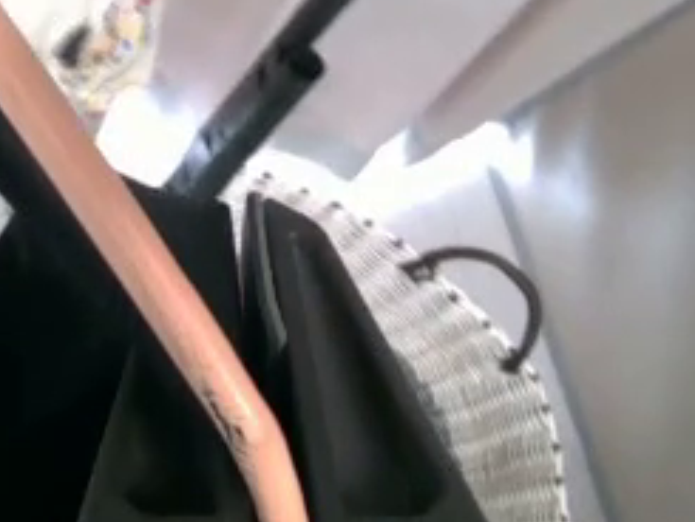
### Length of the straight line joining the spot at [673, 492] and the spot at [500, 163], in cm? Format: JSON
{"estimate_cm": 63.8}

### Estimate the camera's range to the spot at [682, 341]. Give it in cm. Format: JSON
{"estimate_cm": 149.8}

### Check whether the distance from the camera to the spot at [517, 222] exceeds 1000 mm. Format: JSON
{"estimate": true}

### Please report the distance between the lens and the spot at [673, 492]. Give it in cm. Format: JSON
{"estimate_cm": 150.1}

